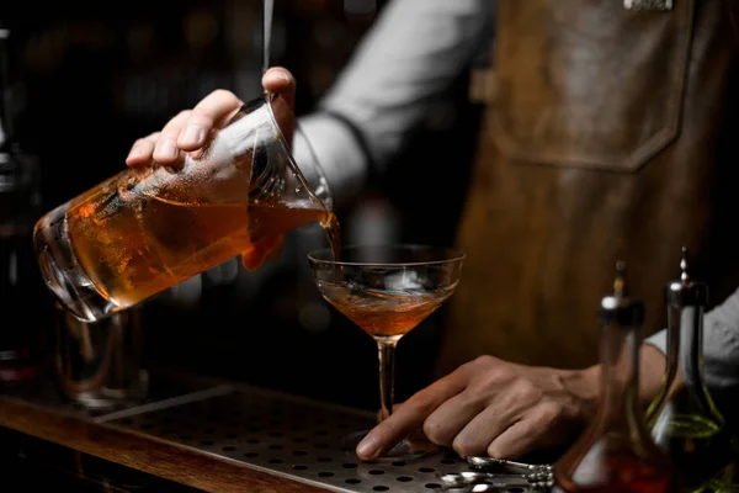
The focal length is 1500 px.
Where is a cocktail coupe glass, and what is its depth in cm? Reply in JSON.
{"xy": [387, 307], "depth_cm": 91.1}
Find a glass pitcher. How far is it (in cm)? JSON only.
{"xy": [179, 216], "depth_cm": 91.1}
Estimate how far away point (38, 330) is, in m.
1.143
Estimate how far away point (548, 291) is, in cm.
130.4
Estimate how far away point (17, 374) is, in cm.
112.5
